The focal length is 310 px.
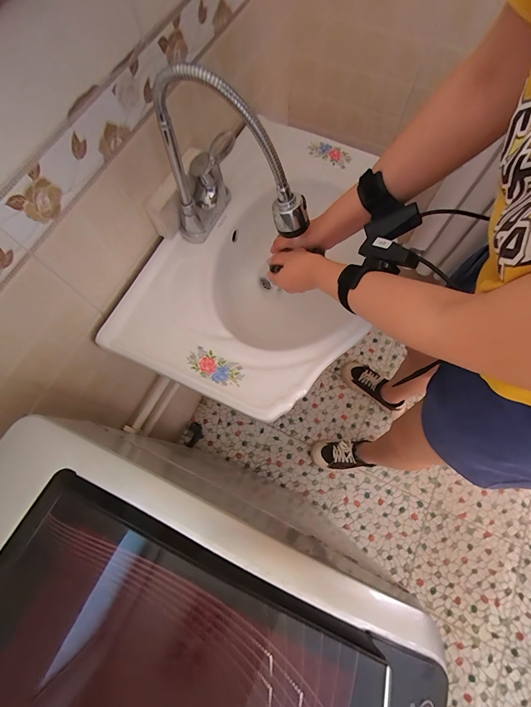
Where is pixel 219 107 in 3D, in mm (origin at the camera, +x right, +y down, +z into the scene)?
(-88, -475, 589)

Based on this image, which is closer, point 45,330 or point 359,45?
point 45,330

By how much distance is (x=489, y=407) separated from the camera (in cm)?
41.6

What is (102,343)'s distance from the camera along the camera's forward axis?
52.6cm

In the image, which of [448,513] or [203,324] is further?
[448,513]

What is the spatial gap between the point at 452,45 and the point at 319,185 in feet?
1.202

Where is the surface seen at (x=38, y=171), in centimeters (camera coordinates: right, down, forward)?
(-25.9, -20.8, 34.9)

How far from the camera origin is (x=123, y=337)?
517mm

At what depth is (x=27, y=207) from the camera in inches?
13.79

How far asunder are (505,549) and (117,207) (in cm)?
145.0

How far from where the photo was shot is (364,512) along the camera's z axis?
42.11 inches

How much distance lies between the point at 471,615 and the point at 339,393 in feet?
2.590

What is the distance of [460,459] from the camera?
1.623ft

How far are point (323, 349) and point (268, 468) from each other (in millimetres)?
764

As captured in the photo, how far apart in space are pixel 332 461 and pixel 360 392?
0.296 metres

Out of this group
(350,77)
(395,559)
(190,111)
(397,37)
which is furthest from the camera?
(395,559)

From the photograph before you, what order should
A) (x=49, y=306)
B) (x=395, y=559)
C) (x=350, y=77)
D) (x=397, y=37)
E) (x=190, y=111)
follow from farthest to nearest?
1. (x=395, y=559)
2. (x=350, y=77)
3. (x=397, y=37)
4. (x=190, y=111)
5. (x=49, y=306)

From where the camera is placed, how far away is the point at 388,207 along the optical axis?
41.6cm

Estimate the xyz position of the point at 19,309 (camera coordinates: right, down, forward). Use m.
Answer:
(-0.322, -0.058, 0.400)

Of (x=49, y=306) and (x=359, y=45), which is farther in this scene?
(x=359, y=45)

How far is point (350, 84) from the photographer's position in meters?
0.721

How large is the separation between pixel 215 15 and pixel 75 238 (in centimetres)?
41.5

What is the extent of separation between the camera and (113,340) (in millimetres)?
518
